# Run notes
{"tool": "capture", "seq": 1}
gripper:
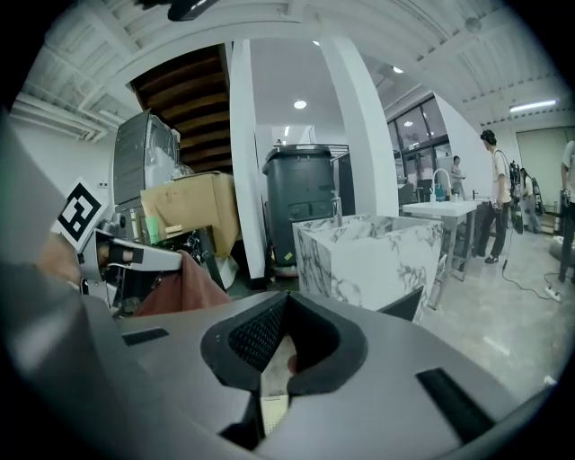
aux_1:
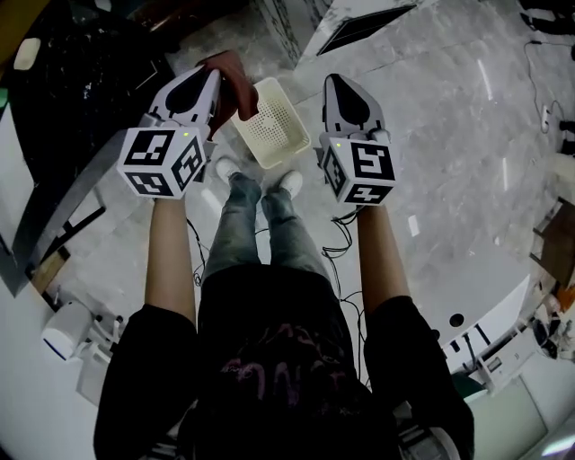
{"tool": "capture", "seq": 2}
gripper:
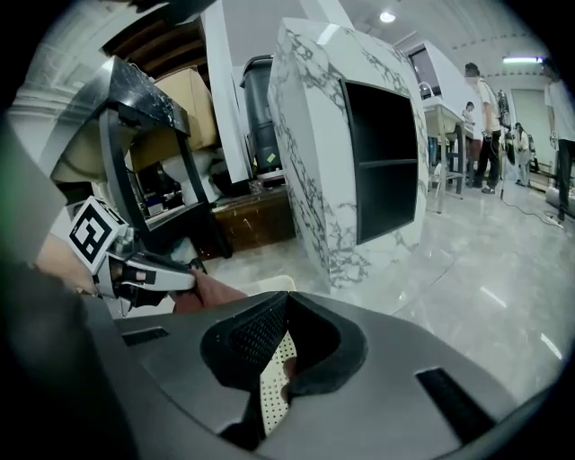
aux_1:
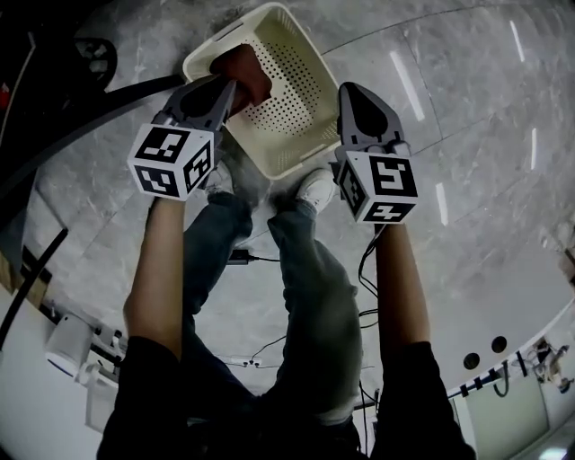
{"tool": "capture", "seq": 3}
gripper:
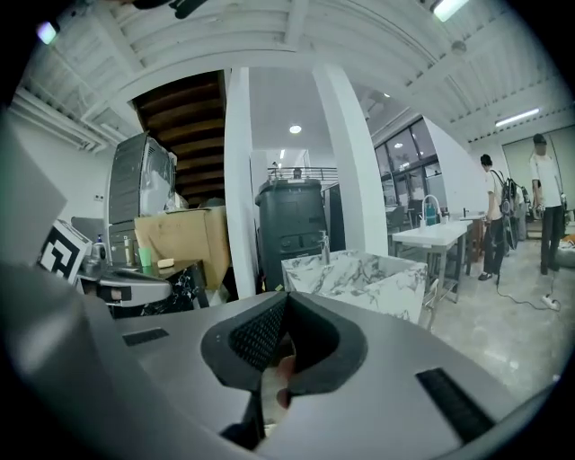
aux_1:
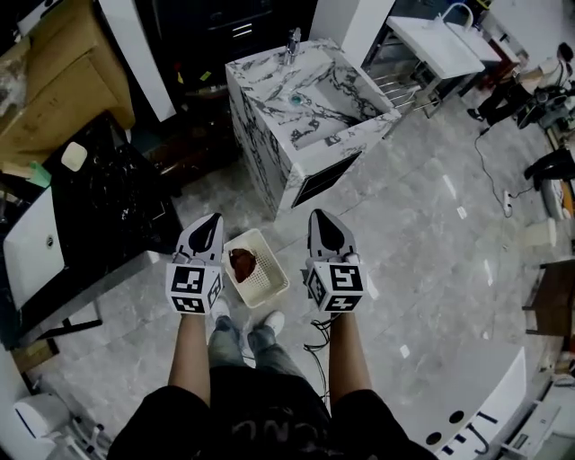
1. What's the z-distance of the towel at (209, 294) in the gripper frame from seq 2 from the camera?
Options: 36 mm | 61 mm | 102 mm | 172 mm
172 mm
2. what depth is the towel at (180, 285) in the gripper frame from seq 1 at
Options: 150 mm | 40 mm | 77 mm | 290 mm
150 mm
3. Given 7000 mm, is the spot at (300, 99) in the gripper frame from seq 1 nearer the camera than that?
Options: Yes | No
Yes
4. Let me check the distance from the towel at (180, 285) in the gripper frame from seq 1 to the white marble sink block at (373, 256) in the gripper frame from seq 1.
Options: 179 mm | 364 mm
364 mm
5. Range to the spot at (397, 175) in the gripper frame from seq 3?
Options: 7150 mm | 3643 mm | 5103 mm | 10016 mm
5103 mm
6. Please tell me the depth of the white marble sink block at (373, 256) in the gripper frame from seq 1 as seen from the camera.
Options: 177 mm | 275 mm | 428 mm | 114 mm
275 mm
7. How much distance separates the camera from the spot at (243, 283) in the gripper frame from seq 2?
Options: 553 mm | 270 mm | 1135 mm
553 mm
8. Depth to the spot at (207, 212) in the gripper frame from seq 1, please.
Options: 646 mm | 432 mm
646 mm
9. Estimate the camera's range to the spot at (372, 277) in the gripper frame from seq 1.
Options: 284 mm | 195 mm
284 mm
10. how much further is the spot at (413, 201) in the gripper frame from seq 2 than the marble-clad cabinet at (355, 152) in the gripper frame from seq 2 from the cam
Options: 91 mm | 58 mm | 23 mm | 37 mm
91 mm
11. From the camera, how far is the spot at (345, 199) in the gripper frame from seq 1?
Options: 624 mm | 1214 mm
1214 mm
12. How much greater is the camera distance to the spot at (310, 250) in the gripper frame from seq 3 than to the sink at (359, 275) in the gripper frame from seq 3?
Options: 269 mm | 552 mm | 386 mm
386 mm
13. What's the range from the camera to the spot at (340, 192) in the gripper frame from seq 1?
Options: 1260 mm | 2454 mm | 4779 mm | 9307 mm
1260 mm
